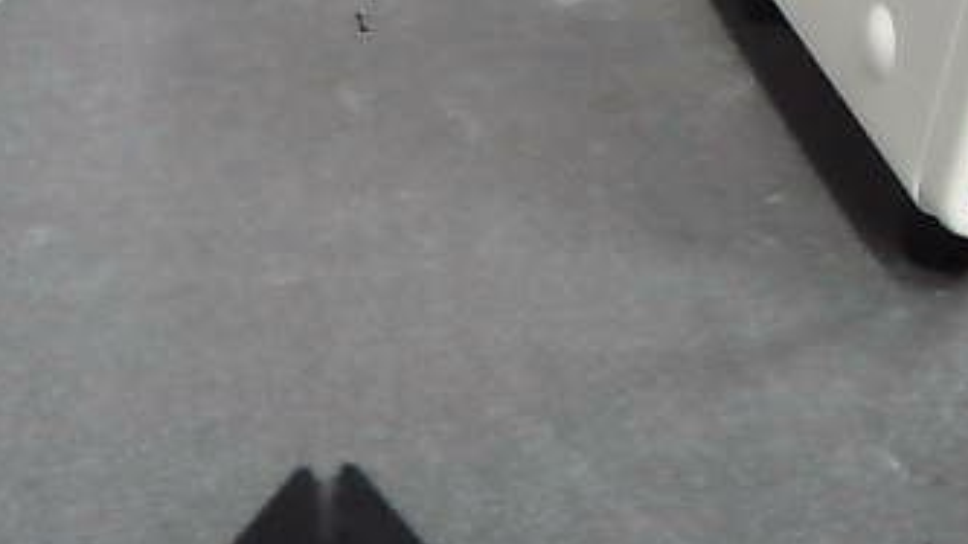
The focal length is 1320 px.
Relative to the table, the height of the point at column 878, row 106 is 40mm.
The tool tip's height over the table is 120mm.
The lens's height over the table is 212mm.
